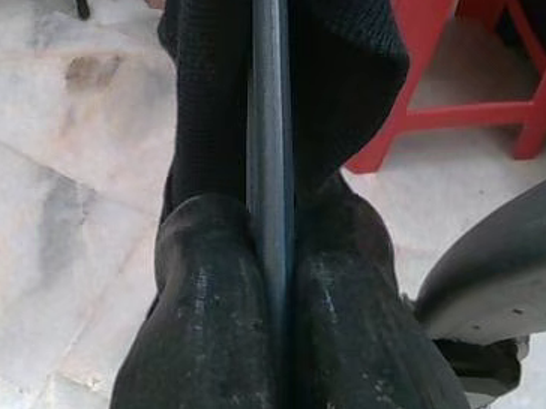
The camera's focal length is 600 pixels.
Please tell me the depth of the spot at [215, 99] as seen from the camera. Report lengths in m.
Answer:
0.113 meters
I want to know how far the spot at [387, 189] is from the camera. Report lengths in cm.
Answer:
95.4 centimeters
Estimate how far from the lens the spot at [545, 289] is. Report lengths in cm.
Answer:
36.6 centimeters
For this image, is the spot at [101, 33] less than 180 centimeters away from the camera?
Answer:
Yes
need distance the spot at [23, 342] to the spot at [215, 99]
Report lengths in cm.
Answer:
78.0 centimeters
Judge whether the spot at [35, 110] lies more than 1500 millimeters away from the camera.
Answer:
No
